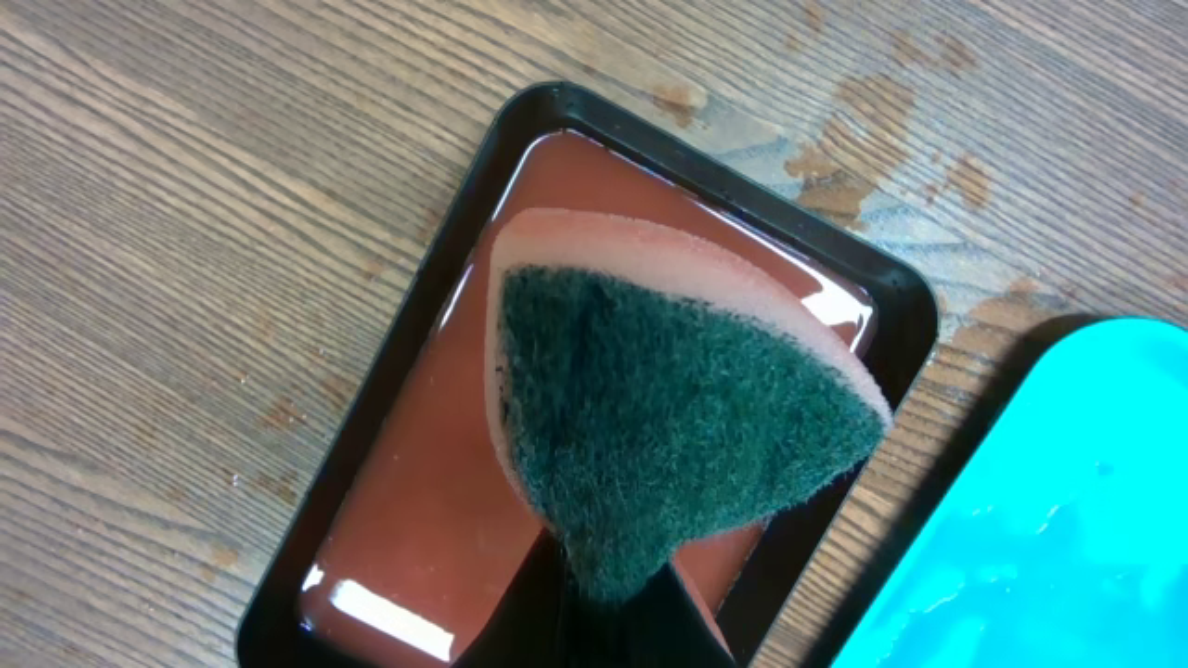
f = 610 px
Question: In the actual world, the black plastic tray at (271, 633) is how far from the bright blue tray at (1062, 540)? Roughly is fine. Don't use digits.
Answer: three hundred fifty-one millimetres

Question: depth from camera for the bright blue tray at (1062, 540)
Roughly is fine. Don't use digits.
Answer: two hundred seventy-two millimetres

